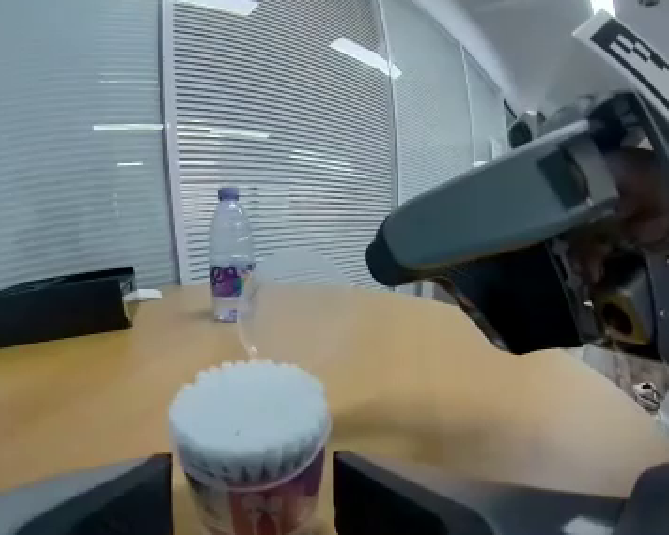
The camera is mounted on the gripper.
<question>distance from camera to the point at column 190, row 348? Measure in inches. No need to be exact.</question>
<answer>The camera is 11 in from the point at column 190, row 348.</answer>
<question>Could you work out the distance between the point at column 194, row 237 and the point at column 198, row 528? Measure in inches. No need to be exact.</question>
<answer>Looks like 32 in.</answer>
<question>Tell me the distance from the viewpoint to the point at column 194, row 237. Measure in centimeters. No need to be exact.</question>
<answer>It's roughly 78 cm from the lens.</answer>
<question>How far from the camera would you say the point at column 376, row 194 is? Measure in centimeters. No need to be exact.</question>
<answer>Estimated at 141 cm.</answer>
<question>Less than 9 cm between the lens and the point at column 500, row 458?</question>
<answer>No.</answer>
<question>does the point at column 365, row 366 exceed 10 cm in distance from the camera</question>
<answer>Yes.</answer>
